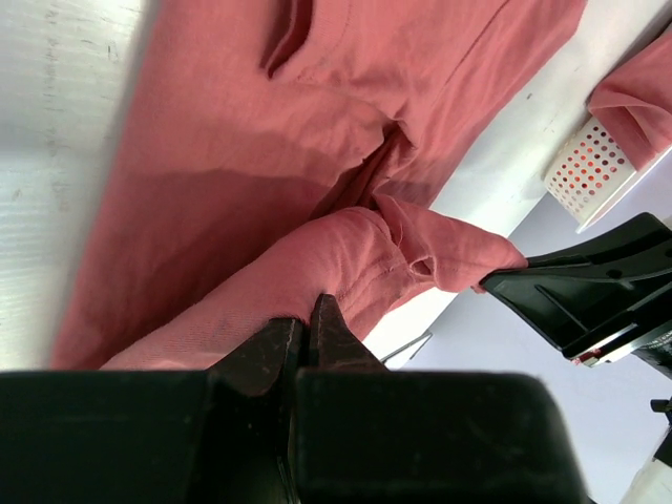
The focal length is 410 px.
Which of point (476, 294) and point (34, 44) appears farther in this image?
point (476, 294)

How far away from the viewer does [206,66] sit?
0.130m

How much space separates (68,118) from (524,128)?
38.5 centimetres

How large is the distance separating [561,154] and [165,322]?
21.19 inches

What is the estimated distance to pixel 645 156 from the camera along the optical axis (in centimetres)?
46.3

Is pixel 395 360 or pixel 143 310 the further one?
pixel 395 360

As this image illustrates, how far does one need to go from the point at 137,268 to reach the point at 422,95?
0.153m

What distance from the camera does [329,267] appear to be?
15.9cm

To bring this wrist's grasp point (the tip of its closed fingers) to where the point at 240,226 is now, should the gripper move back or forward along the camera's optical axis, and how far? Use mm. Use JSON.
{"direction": "forward", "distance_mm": 45}

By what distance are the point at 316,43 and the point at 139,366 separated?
122 millimetres

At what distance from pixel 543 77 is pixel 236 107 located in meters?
0.293

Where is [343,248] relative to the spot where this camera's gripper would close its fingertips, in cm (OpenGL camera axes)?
(1.2, 2.0, -2.6)

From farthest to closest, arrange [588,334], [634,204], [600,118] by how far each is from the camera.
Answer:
1. [634,204]
2. [600,118]
3. [588,334]

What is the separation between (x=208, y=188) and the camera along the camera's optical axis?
16.6cm

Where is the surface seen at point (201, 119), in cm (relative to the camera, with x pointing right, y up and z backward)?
(-4.4, 4.7, -14.1)

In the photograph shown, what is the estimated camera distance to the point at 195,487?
3.6 centimetres

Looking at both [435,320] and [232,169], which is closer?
[232,169]

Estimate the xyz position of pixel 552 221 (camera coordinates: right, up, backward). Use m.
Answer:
(0.400, 0.062, -0.729)

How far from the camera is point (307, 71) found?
0.148 meters

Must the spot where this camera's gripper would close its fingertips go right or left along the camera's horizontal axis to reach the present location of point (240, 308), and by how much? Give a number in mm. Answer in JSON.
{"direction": "left", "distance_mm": 23}

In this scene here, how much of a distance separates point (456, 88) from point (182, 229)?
16.3 cm

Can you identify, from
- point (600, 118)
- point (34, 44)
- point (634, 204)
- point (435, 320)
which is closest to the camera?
point (34, 44)

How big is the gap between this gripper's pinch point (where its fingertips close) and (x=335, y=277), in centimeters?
1.6

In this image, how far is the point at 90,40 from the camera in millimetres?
110

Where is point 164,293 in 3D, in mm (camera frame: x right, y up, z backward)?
(-78, -18, -195)

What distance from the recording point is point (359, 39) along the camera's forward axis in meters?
0.150

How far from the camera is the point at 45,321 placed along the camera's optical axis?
17.1 cm
